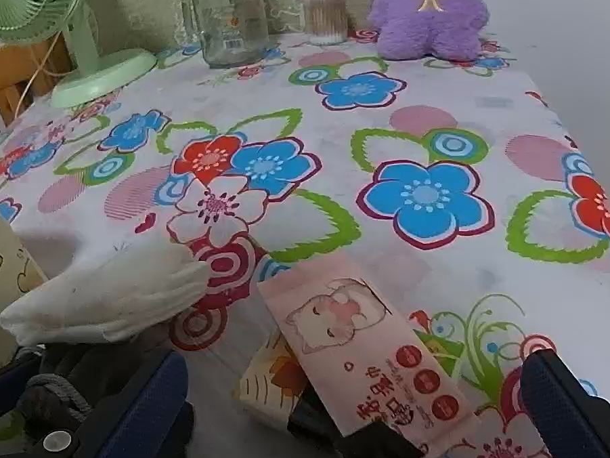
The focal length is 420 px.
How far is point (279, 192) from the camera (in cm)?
25.8
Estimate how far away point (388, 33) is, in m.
0.42
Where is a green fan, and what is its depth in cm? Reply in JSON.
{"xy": [34, 1], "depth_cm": 31.9}
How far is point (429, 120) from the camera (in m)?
0.32
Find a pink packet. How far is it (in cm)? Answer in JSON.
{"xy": [365, 362], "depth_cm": 13.3}
